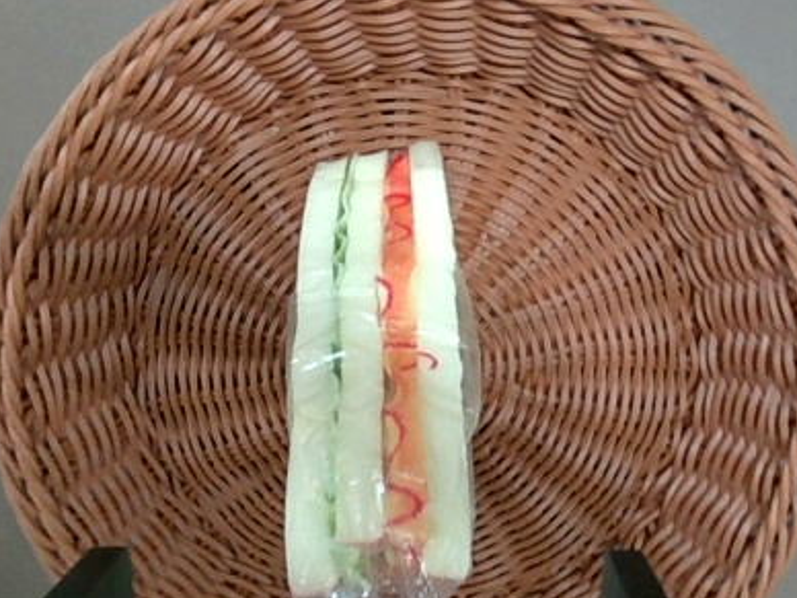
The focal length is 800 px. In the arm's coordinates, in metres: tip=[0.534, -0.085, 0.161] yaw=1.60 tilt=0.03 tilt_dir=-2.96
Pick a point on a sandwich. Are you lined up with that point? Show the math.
Sandwich: at (381, 383)
Where the gripper would land: (385, 490)
Gap right in the picture ≈ -0.002 m
Gap up in the picture ≈ 0.024 m
Picture right, in the arm's axes = (cos(yaw), sin(yaw)) = (cos(1.60), sin(1.60)) = (-0.029, 1.000)
Picture up, in the arm's axes = (-sin(yaw), cos(yaw)) = (-1.000, -0.029)
Move = gap right * picture right + gap up * picture up = -0.002 * (-0.029, 1.000) + 0.024 * (-1.000, -0.029) = (-0.024, -0.003) m
Goal = tip + move = (0.534, -0.085) + (-0.024, -0.003) = (0.510, -0.088) m
Length of the move = sqrt((-0.024)^2 + (-0.003)^2) = 0.024 m
Lined up (within 0.02 m)? 0.024 >= 0.02, so no
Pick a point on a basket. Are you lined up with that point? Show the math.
Basket: at (654, 276)
Where the gripper would land: (385, 490)
Gap right in the picture ≈ 0.096 m
Gap up in the picture ≈ 0.043 m
Picture right, in the arm's axes = (cos(yaw), sin(yaw)) = (cos(1.60), sin(1.60)) = (-0.029, 1.000)
Picture up, in the arm's axes = (-sin(yaw), cos(yaw)) = (-1.000, -0.029)
Move = gap right * picture right + gap up * picture up = 0.096 * (-0.029, 1.000) + 0.043 * (-1.000, -0.029) = (-0.046, 0.095) m
Goal = tip + move = (0.534, -0.085) + (-0.046, 0.095) = (0.488, 0.010) m
Length of the move = sqrt((-0.046)^2 + 0.095^2) = 0.106 m
Lined up (within 0.02 m)? 0.106 >= 0.02, so no
